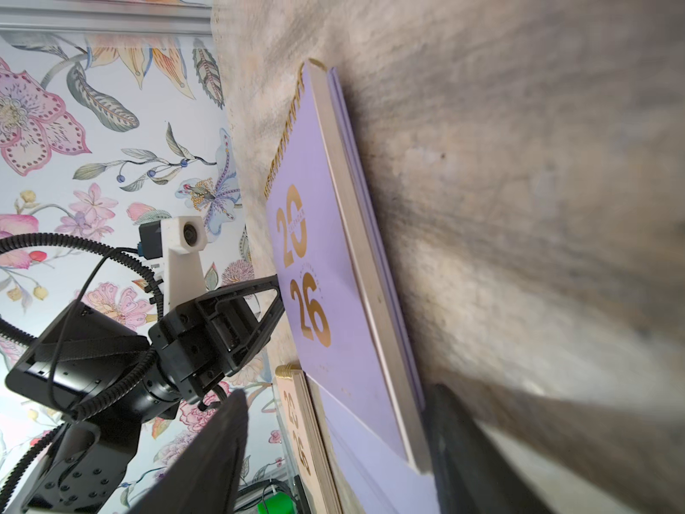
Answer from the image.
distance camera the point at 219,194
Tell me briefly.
Close to 556 mm.
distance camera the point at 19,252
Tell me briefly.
Close to 450 mm.
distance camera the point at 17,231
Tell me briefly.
Close to 440 mm.
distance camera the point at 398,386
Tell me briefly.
Close to 94 mm.
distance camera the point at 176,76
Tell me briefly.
Close to 469 mm.
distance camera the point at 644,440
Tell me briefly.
Close to 51 mm.
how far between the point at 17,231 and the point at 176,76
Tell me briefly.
Just about 349 mm.
